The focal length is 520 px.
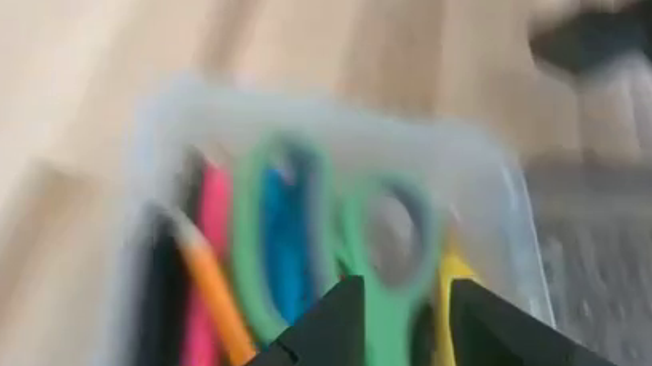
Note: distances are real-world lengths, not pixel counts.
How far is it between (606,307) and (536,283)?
0.127 ft

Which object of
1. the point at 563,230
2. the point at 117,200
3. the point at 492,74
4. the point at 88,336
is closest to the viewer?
the point at 88,336

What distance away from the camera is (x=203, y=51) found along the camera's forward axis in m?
0.212

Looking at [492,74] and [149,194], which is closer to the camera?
[149,194]

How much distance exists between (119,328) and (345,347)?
0.345 ft

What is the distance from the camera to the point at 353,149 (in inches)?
8.43

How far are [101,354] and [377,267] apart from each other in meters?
0.095

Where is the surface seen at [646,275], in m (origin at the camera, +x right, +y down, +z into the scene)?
(0.157, 0.045, 0.240)

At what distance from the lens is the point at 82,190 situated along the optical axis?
0.558 feet

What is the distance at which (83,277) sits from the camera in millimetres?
158

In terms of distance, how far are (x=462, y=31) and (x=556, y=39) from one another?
2.05 inches

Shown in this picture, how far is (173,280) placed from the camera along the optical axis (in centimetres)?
16.6

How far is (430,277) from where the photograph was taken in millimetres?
195

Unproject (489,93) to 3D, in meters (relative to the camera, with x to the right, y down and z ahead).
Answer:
(0.084, -0.045, 0.260)

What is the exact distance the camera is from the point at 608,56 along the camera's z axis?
228 millimetres

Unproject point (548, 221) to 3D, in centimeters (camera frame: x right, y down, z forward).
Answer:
(10.4, 1.8, 23.3)

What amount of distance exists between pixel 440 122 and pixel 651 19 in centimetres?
10.5

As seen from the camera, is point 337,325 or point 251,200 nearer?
point 337,325

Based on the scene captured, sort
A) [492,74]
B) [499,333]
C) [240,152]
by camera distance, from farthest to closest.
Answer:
1. [492,74]
2. [240,152]
3. [499,333]

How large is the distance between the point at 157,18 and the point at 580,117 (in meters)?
0.219

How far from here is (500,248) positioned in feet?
0.711

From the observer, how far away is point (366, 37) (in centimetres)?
24.7

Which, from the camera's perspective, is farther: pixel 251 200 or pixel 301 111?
pixel 301 111
